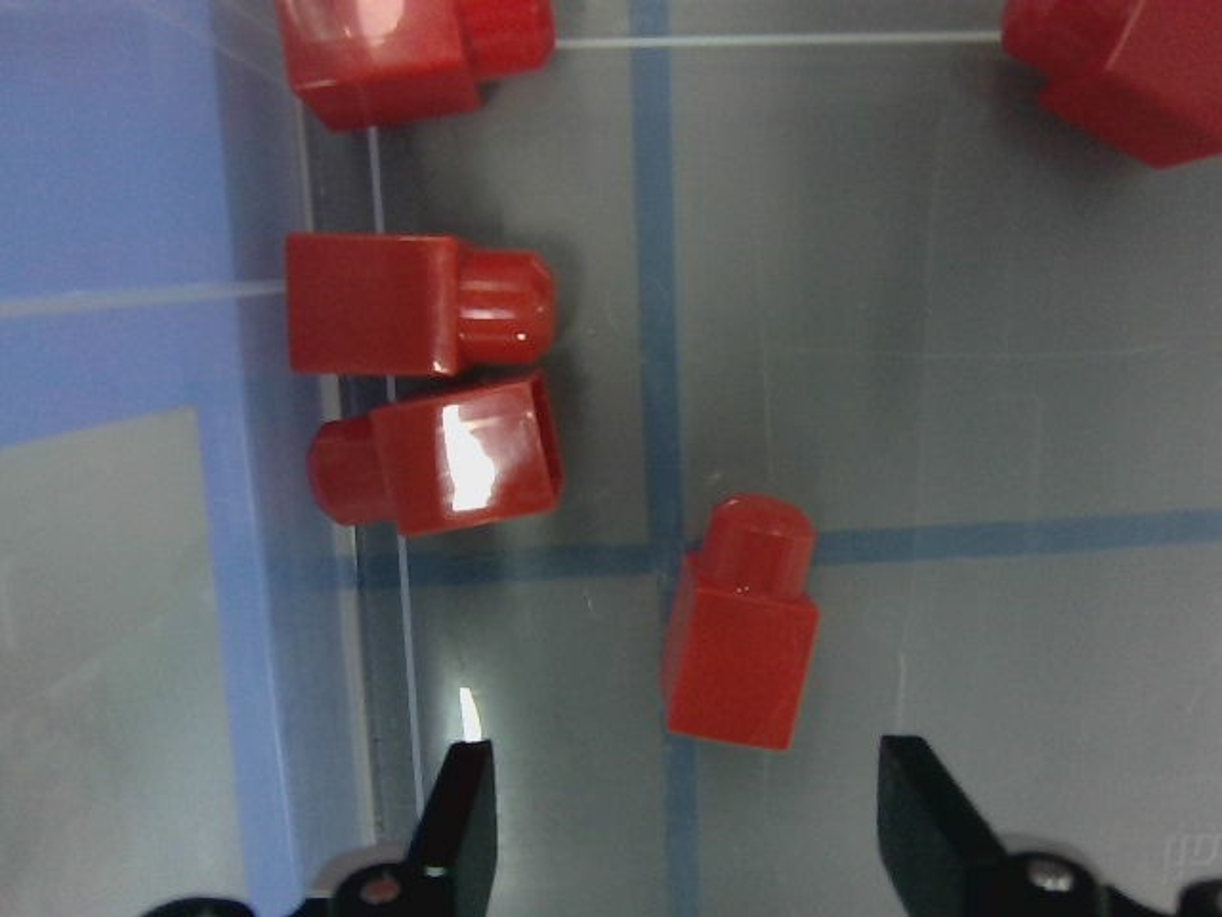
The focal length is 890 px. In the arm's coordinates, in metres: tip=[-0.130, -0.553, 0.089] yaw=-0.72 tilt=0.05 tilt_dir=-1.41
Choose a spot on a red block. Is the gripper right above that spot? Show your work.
Red block: at (741, 621)
Going straight down, the gripper lands at: (658, 658)
Error right in the image ≈ 0.019 m
Error up in the image ≈ 0.013 m
Image right, in the arm's axes = (cos(yaw), sin(yaw)) = (cos(-0.72), sin(-0.72)) = (0.752, -0.659)
Image up, in the arm's axes = (-sin(yaw), cos(yaw)) = (0.659, 0.752)
Move = error right × image right + error up × image up = 0.019 × (0.752, -0.659) + 0.013 × (0.659, 0.752) = (0.023, -0.003) m
Target = tip + move = (-0.130, -0.553) + (0.023, -0.003) = (-0.107, -0.556) m
Length of the move = √(0.023² + (-0.003)²) = 0.023 m
Lined up (within 0.02 m)? 0.023 ≥ 0.02, so no
